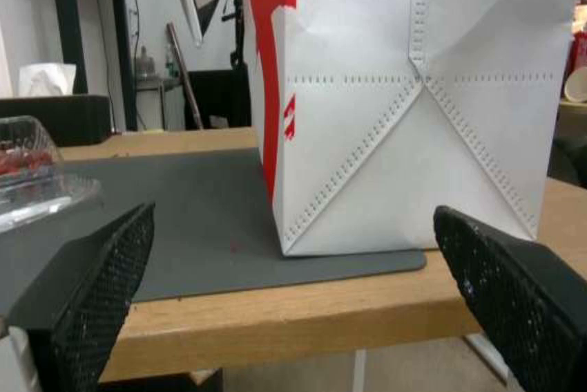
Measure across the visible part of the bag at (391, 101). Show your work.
Physical size: about 19.7 cm
Edge pixels: (280, 101), (558, 101)
Size in the image = 558 - 280 = 278 px
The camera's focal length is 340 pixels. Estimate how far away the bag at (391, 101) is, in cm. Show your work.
Depth = focal length * physical size / size in the image = 340 * 19.7 / 278 = 24.1 cm
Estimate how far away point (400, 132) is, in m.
0.23
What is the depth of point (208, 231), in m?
0.31
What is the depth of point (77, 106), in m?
0.70
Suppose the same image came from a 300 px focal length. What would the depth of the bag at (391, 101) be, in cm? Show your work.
Depth = focal length * physical size / size in the image = 300 * 19.7 / 278 = 21.3 cm
